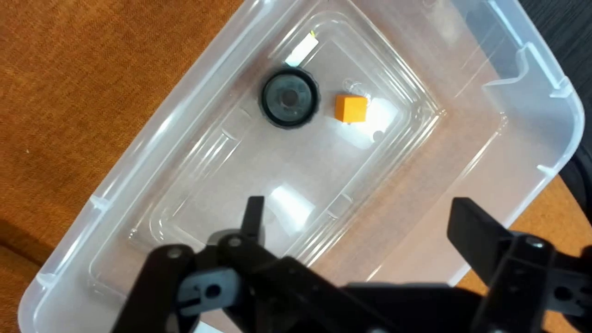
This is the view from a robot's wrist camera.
[request] Tell me the width of the black nut in the real world. Give it in centimetres.
[reply] 5.8 centimeters
[request] What's the length of the vector from the storage box seen at (259, 171) to the orange cube seen at (351, 109) (centimetres)?
[reply] 11.8 centimeters
[request] Estimate how far from the lens the black nut is. Give it in centimetres.
[reply] 34.2 centimeters
